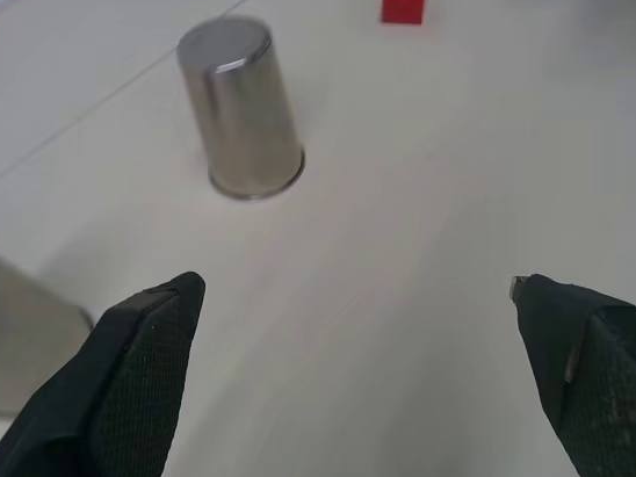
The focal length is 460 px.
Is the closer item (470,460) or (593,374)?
(593,374)

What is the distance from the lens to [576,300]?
78 mm

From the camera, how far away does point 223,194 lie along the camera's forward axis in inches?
10.63

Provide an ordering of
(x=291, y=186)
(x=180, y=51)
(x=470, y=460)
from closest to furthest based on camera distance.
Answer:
(x=470, y=460), (x=180, y=51), (x=291, y=186)

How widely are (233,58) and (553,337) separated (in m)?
0.183

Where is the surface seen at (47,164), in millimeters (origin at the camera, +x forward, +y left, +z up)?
(301, 179, 49)

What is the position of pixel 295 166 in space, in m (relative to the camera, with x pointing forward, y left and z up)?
(0.269, 0.013, 0.042)

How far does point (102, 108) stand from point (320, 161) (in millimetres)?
172

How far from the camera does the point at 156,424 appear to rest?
0.240 ft

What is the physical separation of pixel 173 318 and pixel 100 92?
0.315m

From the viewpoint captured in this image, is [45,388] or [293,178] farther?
[293,178]

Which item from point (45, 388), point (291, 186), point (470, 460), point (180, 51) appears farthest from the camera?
point (291, 186)

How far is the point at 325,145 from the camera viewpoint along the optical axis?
0.925 feet

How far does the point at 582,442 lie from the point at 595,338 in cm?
1.8

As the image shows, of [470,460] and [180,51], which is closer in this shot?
[470,460]

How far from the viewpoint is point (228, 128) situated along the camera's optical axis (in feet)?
0.762

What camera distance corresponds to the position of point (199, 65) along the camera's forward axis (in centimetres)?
21.1

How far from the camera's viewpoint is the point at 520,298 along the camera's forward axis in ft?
0.318

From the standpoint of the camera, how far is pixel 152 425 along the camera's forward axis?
0.072 meters

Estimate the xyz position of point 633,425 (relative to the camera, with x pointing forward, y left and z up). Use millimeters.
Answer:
(62, -44, -26)

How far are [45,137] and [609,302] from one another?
34.9 cm

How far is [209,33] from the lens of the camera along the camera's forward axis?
224 millimetres

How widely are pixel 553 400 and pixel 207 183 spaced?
23.2 centimetres
